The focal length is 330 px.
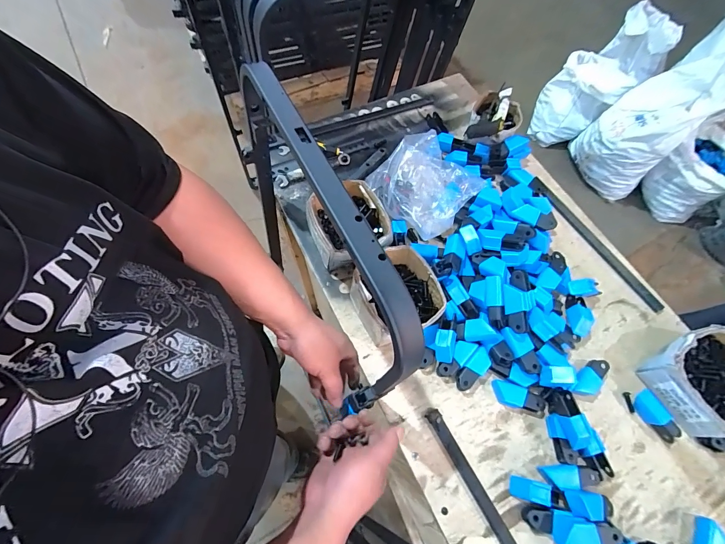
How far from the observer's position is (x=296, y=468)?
3.685ft

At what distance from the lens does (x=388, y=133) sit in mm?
833

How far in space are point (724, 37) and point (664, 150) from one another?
494 mm

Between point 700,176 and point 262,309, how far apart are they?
7.143 ft

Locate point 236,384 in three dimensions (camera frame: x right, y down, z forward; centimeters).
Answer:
(-11.1, 9.9, 29.4)

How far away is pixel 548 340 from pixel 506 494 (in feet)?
0.846

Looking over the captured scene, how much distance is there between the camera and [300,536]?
1.058 feet

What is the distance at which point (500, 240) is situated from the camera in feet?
2.051

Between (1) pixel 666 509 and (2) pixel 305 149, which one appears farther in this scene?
(1) pixel 666 509

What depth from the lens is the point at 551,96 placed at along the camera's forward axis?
1.806 meters

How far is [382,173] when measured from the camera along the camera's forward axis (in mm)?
744

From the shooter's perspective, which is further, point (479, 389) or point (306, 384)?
point (306, 384)

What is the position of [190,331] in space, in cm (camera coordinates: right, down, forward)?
(-14.1, 4.9, 27.3)

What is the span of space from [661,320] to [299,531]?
0.773 m

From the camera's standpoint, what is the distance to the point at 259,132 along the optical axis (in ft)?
1.864

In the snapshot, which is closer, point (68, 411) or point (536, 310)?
point (68, 411)

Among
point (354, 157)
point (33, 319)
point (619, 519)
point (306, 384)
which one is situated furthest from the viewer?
point (306, 384)

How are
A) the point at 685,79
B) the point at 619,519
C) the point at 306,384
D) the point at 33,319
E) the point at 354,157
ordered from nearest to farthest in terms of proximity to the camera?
the point at 33,319 < the point at 619,519 < the point at 354,157 < the point at 306,384 < the point at 685,79

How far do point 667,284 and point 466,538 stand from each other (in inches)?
74.11

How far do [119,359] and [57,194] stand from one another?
0.346 ft

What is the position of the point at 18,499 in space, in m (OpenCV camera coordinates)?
(-0.156, 0.103, 0.151)

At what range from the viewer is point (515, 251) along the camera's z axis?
622 mm

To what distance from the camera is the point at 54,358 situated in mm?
193
